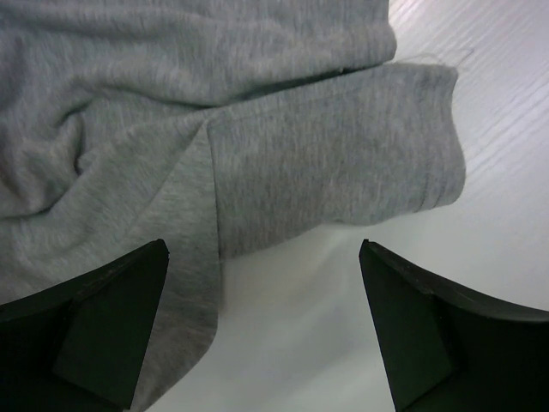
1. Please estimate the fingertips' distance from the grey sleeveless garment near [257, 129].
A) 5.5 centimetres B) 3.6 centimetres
A) 5.5 centimetres
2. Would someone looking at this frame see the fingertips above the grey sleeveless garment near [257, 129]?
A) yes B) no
B) no
